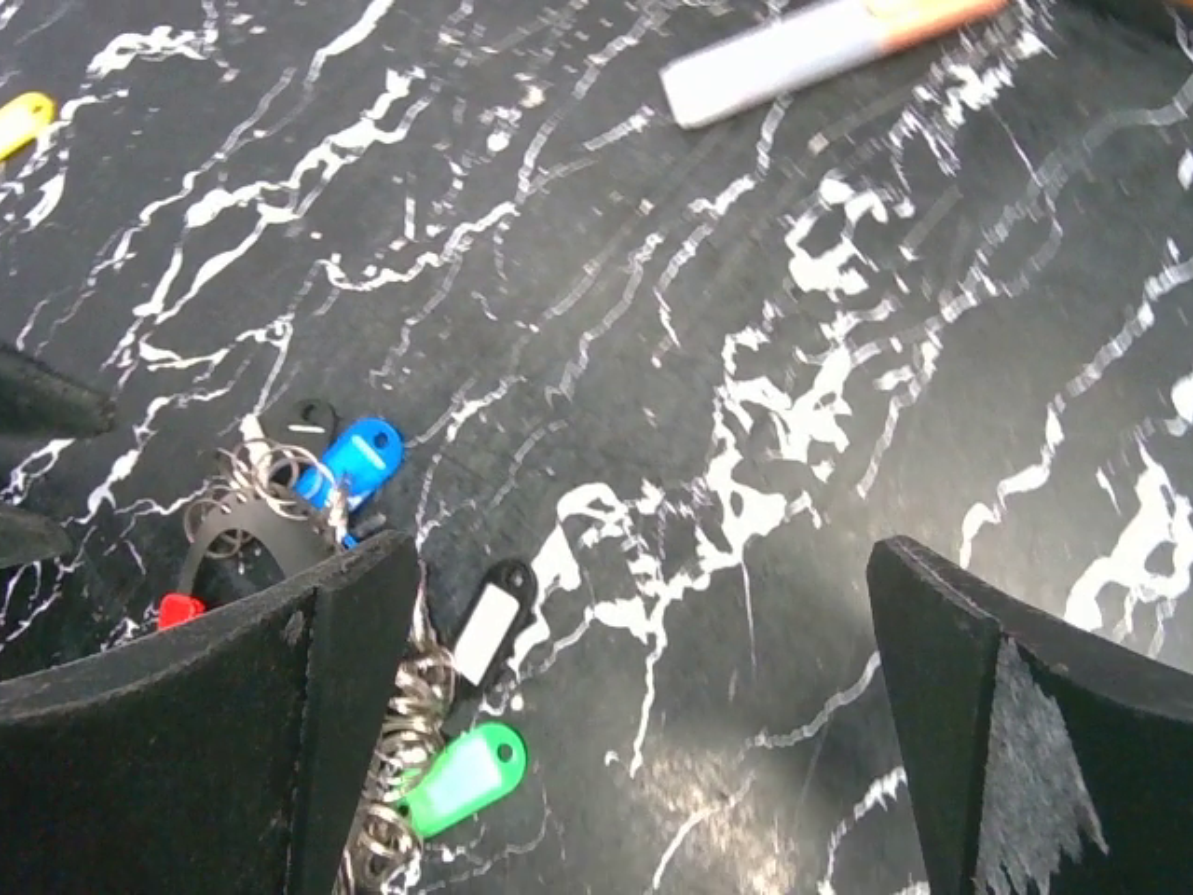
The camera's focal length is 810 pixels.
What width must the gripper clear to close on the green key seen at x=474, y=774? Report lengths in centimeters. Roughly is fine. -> Side to side, the width of the green key seen at x=474, y=774 is about 2 cm.
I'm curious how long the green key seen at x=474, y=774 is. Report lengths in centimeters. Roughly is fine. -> End to end, the green key seen at x=474, y=774 spans about 4 cm.
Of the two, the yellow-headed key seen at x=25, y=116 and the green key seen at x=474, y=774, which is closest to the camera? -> Of the green key seen at x=474, y=774 and the yellow-headed key seen at x=25, y=116, the one nearer the lens is the green key.
